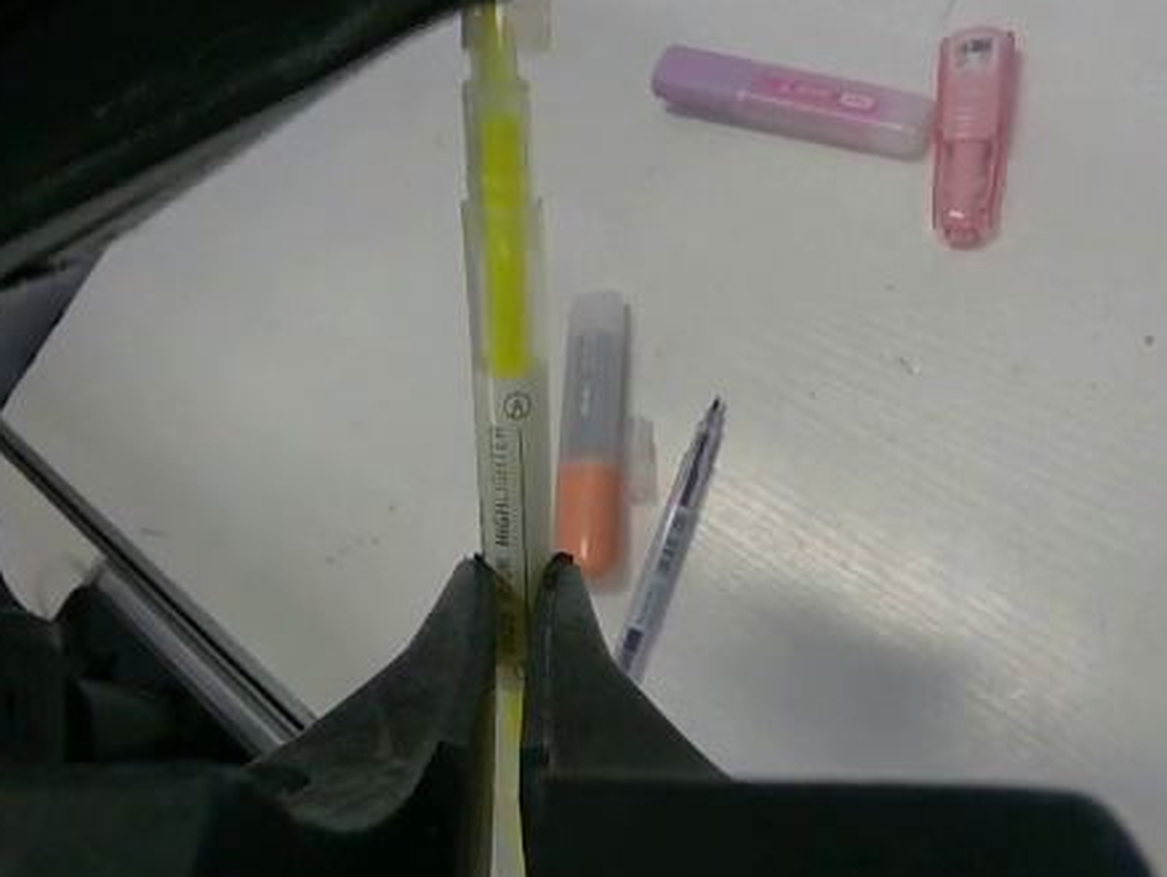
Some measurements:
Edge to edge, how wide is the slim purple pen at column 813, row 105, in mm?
Roughly 25 mm

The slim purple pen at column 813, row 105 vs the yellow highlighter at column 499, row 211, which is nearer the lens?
The yellow highlighter

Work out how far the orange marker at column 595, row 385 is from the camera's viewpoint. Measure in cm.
Roughly 41.4 cm

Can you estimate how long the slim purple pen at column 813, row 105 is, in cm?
Roughly 11.8 cm

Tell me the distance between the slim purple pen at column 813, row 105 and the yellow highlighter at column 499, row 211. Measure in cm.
Roughly 31.6 cm

